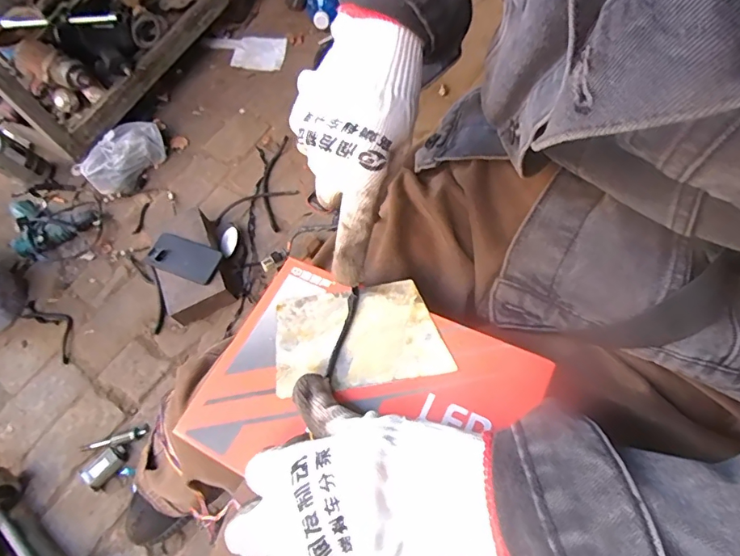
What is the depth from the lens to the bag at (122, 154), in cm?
108.6
